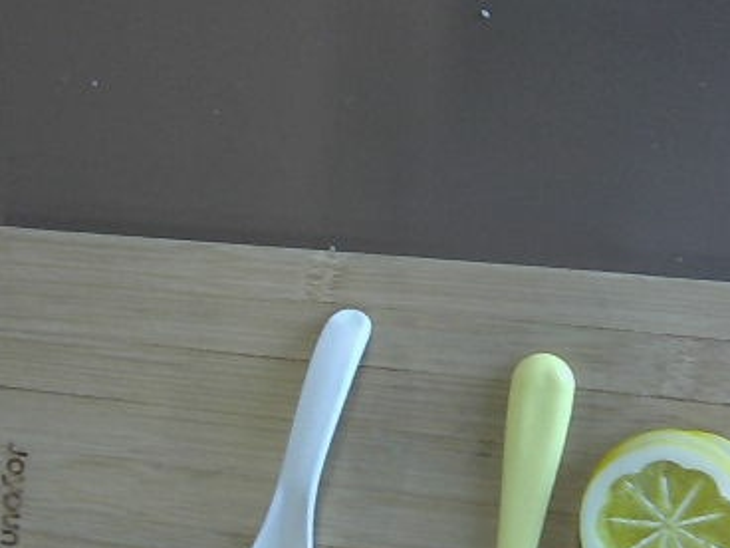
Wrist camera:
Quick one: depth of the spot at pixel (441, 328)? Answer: 338 millimeters
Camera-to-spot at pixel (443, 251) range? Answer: 354 millimeters
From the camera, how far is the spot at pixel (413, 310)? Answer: 341 millimeters
